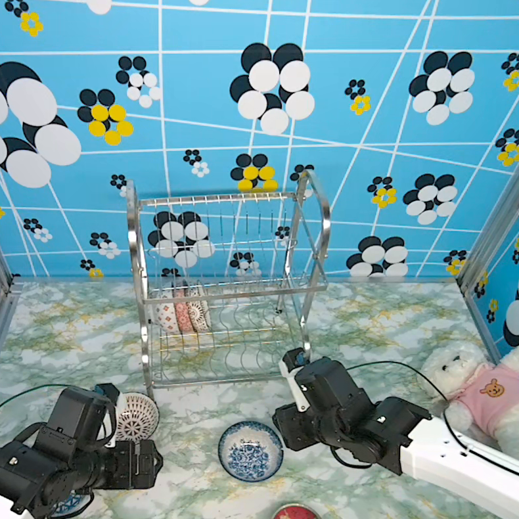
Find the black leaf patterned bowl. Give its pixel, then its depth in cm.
(185, 324), 100.2 cm
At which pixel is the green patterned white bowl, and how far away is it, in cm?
(165, 311), 98.8 cm
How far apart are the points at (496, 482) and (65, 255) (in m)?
1.035
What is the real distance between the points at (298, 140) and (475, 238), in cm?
52.4
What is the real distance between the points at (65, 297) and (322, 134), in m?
0.700
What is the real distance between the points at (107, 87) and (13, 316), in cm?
56.7
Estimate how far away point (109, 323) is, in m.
1.144
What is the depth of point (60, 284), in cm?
122.3
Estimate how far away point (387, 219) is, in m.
1.129
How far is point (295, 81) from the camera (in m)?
0.903
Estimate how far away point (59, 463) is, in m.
0.529
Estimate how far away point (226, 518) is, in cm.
86.1
